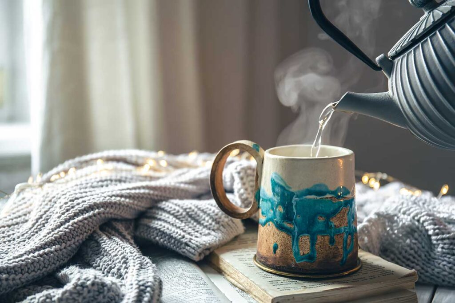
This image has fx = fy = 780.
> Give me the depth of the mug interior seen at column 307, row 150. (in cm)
70.6
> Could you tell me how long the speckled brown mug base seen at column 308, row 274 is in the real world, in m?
0.088
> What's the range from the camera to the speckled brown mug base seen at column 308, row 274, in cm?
63.8
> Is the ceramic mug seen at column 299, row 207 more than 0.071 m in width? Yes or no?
Yes.
